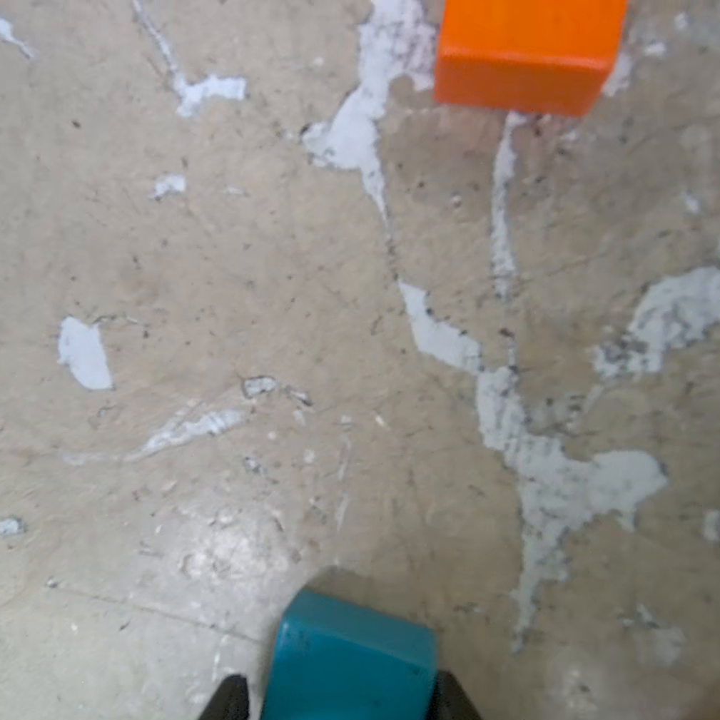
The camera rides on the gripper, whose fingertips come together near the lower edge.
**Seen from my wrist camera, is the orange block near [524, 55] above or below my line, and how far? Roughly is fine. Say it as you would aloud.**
Ten centimetres up.

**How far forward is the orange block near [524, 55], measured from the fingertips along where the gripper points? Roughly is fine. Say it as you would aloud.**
Three centimetres.

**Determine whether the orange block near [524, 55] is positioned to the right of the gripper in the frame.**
Yes.

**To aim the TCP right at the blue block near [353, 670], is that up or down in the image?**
Up.

